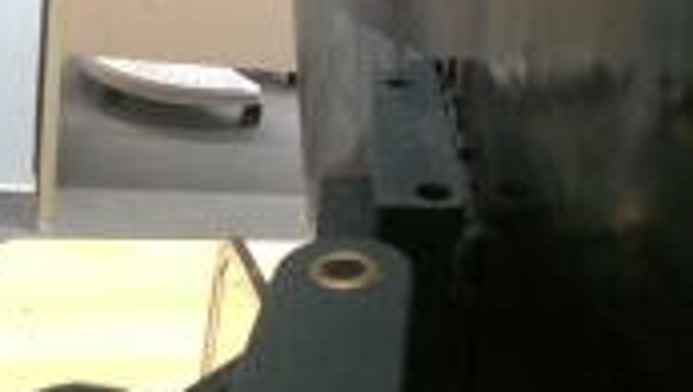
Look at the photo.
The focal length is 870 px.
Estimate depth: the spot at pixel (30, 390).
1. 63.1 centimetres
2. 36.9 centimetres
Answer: 2
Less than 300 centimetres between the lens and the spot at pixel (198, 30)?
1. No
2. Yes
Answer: 2
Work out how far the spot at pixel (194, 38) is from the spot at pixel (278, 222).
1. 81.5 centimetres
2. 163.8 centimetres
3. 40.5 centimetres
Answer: 3
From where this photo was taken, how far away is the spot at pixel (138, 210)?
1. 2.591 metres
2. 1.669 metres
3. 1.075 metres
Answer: 2
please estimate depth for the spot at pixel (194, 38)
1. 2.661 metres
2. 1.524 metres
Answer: 2
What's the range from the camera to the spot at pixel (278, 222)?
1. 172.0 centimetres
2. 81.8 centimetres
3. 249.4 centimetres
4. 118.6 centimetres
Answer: 1
